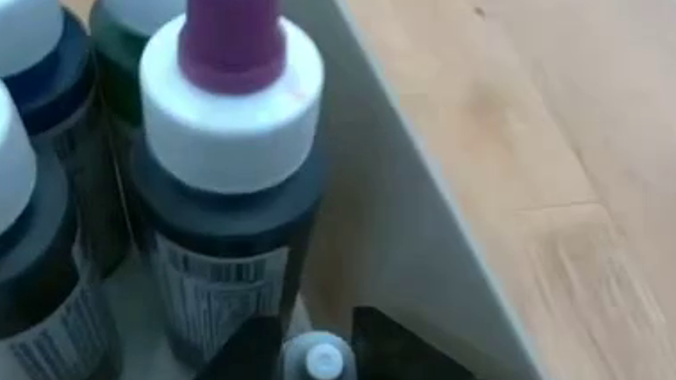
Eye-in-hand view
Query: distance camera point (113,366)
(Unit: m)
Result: ~0.136 metres.
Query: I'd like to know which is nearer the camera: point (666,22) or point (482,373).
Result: Point (482,373).
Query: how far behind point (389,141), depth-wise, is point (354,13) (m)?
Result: ~0.150 metres.
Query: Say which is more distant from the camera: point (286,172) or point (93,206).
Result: Point (93,206).
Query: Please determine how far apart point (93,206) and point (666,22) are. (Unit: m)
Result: ~0.278 metres.
